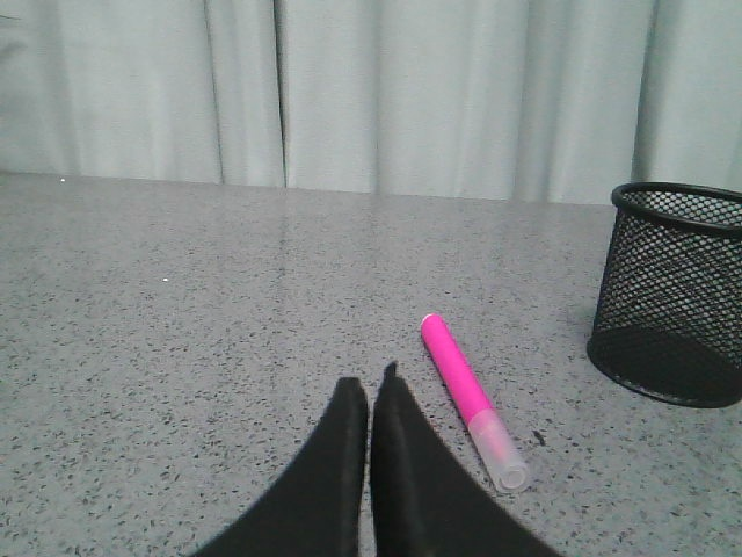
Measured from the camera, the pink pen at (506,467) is 9 inches away.
